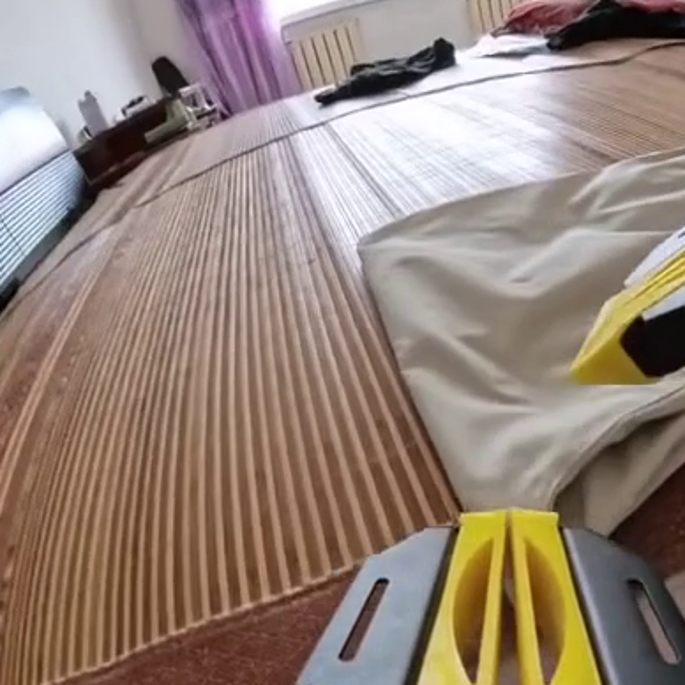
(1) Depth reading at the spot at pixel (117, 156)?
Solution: 3433 millimeters
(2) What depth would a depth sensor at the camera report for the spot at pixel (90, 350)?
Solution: 847 millimeters
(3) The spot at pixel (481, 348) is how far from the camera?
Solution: 433 millimeters
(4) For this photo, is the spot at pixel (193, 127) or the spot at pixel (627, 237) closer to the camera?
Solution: the spot at pixel (627, 237)
